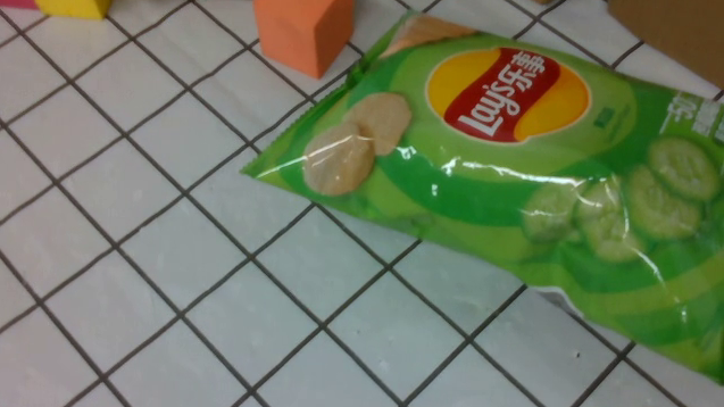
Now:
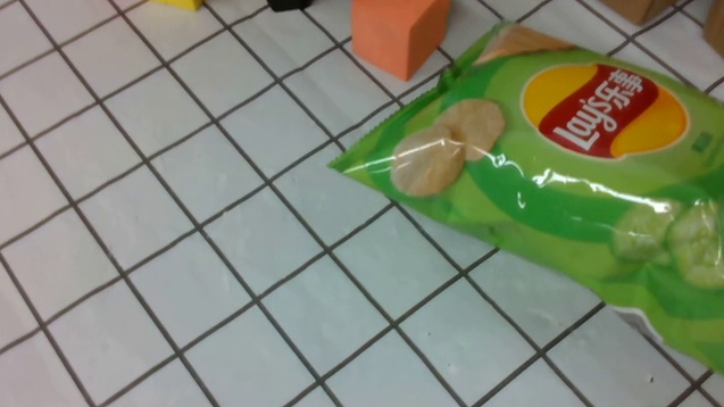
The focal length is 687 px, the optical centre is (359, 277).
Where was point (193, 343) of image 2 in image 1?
[118, 366]
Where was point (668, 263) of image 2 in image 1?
[579, 240]
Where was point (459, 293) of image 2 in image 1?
[386, 288]
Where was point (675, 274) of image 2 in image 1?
[587, 250]
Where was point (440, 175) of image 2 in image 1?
[352, 172]
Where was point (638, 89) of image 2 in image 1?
[540, 70]
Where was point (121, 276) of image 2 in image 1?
[37, 304]
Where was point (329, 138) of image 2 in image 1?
[244, 142]
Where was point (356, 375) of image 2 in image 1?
[288, 381]
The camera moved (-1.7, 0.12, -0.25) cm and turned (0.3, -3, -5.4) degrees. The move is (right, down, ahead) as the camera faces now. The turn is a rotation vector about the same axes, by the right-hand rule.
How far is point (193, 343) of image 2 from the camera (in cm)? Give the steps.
Match in image 1: (118, 366)
Lens distortion: small
Corrected for the turn = (118, 366) rotated by (-0.3, 3, 5.4) degrees = (150, 347)
Shift in x = 150 - 193 = -43 px
Pixels from centre = 150 - 359 = -209 px
Depth = (focal length · move right - pixels from centre · move ahead) / shift = (687 · (-1.7) - (-209) · (-0.25)) / (-43) = (-1167.9 - 52.25) / (-43) = -1220.15 / (-43) = 28.4 cm
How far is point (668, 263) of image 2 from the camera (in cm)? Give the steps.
Match in image 1: (579, 240)
Lens distortion: small
Corrected for the turn = (579, 240) rotated by (-0.3, 3, 5.4) degrees = (622, 266)
Shift in x = 622 - 668 = -46 px
Pixels from centre = 622 - 359 = 263 px
Depth = (focal length · move right - pixels from centre · move ahead) / shift = (687 · (-1.7) - 263 · (-0.25)) / (-46) = (-1167.9 - (-65.75)) / (-46) = -1102.15 / (-46) = 24.0 cm
